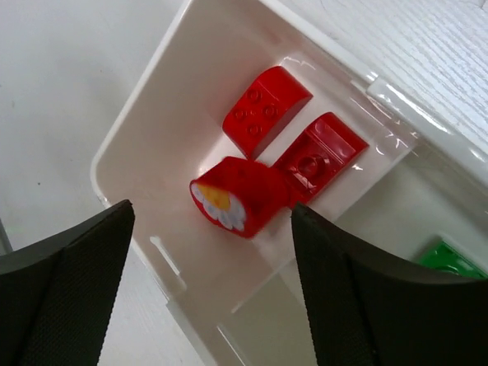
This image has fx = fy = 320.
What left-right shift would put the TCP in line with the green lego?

120 mm right

